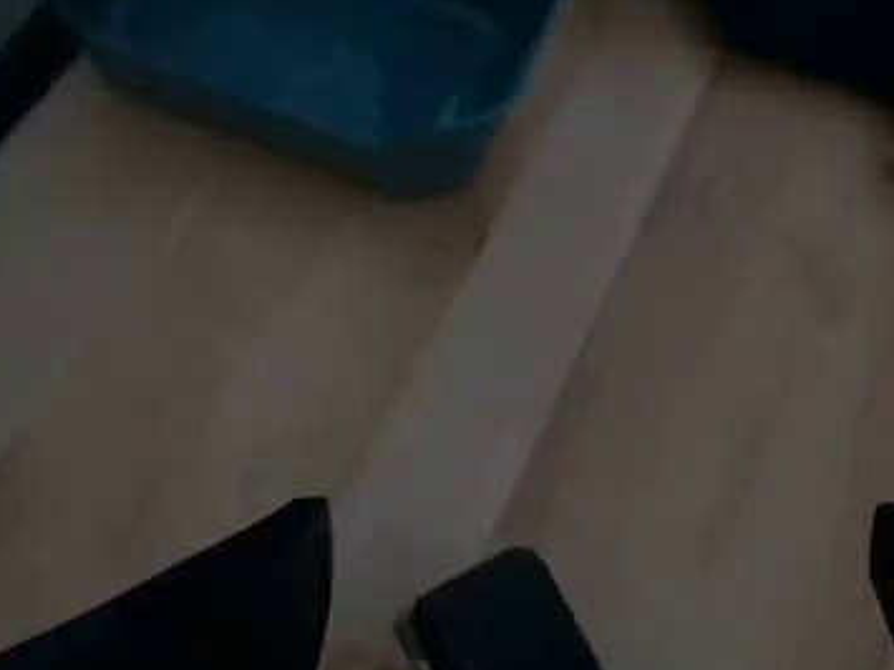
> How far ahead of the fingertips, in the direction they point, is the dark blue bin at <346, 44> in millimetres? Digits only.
227
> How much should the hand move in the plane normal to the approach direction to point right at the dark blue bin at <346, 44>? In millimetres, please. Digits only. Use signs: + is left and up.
82, 70
